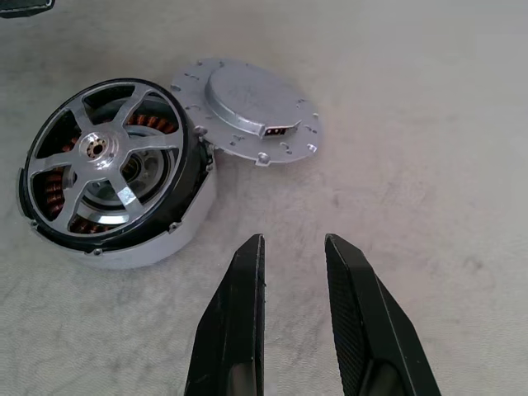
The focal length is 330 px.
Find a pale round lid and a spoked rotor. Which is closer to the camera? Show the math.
Pale round lid: pixel (251, 102), depth ≈ 17.8 cm
Spoked rotor: pixel (106, 153), depth ≈ 13.9 cm
Comparison: 13.9 < 17.8
Closer to the camera: spoked rotor
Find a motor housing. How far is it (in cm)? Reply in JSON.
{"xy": [161, 240], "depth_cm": 14.0}
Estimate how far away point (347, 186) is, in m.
0.192
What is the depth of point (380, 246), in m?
0.175
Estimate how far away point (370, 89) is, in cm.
23.2
